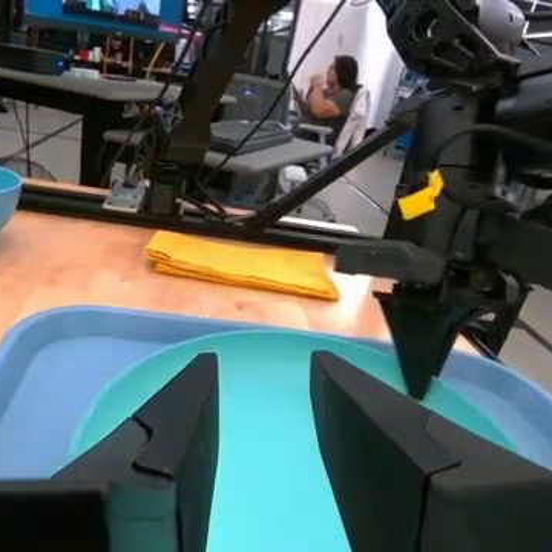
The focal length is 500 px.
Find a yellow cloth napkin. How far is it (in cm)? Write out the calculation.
Location: (282, 270)
Opposite edges: (146, 249), (329, 277)
Span in the image = √((329 − 146)² + (277 − 249)²) = 185 px
Physical span ≈ 23.5 cm
Distance from the camera = focal length × physical span ÷ span in the image = 500 × 23.5 ÷ 185 = 63.5 cm
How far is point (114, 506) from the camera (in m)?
0.04
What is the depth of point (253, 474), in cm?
30.6
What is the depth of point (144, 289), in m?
0.54
